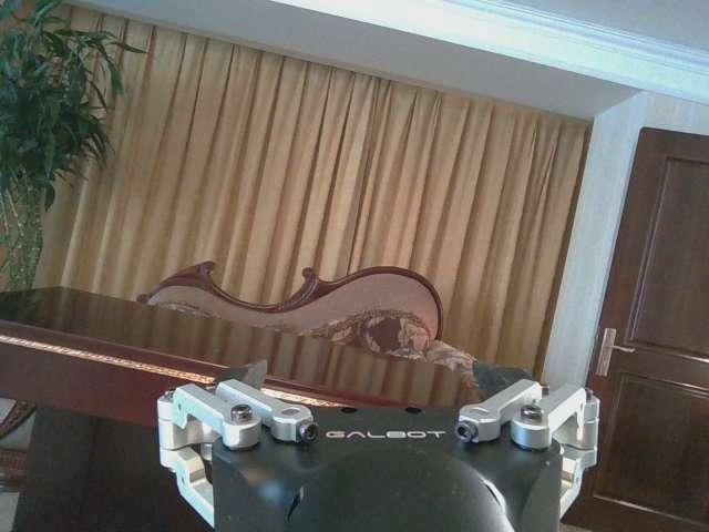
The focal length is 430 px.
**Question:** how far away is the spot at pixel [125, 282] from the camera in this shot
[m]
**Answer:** I'd say 2.98 m.

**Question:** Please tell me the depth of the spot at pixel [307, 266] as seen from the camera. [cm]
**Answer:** The depth is 297 cm.

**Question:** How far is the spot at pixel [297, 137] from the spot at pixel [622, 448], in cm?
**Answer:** Somewhere around 264 cm.

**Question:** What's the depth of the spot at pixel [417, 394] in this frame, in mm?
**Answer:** Roughly 961 mm.

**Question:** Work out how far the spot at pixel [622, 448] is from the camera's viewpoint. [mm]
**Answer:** Around 2129 mm.

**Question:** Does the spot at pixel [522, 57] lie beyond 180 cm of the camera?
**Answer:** Yep

